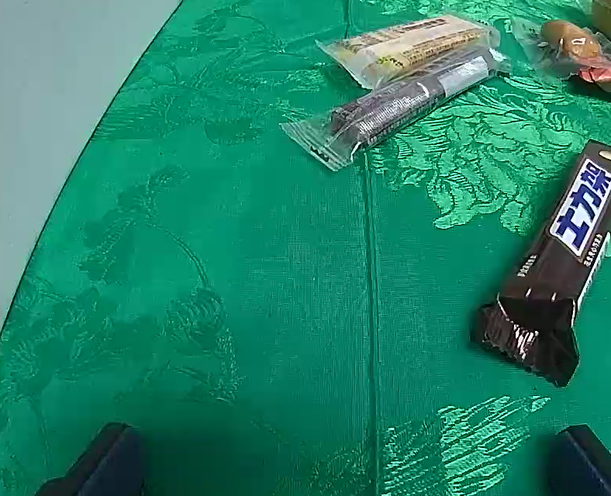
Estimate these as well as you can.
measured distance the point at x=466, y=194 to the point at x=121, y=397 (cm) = 13
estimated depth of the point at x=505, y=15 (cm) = 28
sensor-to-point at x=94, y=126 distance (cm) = 21
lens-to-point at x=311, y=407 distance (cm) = 12
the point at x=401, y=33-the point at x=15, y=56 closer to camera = point at x=15, y=56
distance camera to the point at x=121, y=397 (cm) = 12
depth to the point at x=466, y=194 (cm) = 16
